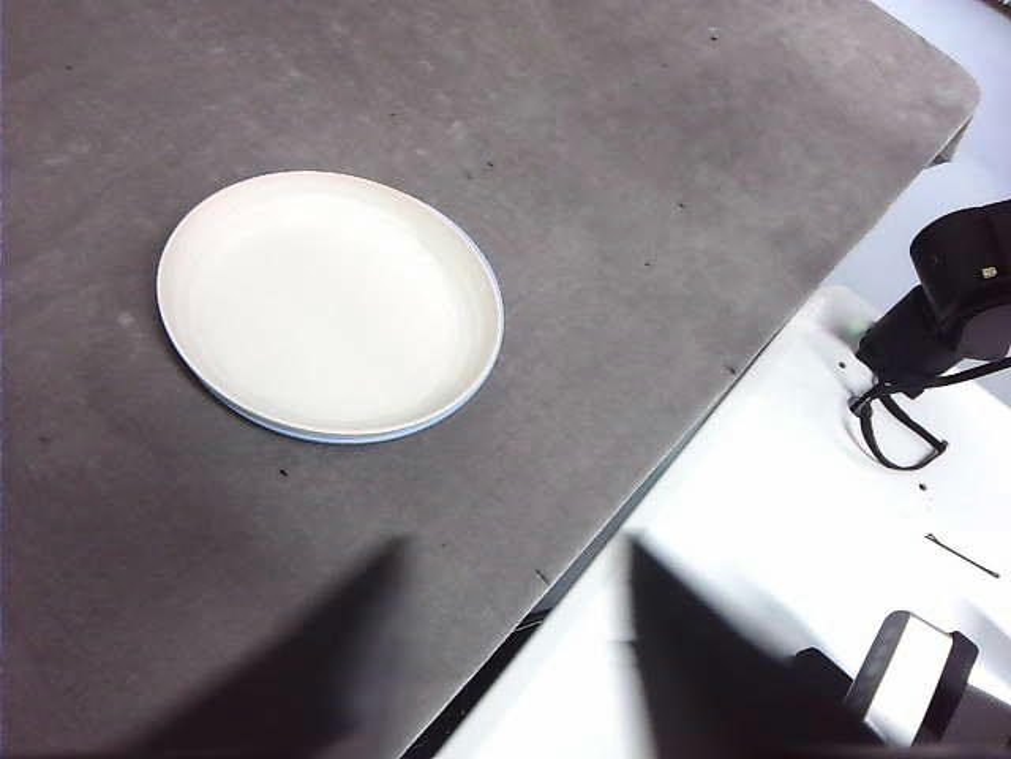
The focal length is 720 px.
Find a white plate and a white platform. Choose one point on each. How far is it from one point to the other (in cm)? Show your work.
White plate: at (332, 307), depth ≈ 46.7 cm
White platform: at (798, 536), depth ≈ 46.9 cm
Offset across the image ≈ 33.8 cm
Depth offset = 46.9 - 46.7 = 0.2 cm
Distance = √(offset across the image² + depth offset²) = √(33.8² + 0.2²) = 33.8 cm
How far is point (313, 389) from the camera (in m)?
0.434
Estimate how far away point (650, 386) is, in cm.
50.4
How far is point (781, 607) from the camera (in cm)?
44.0
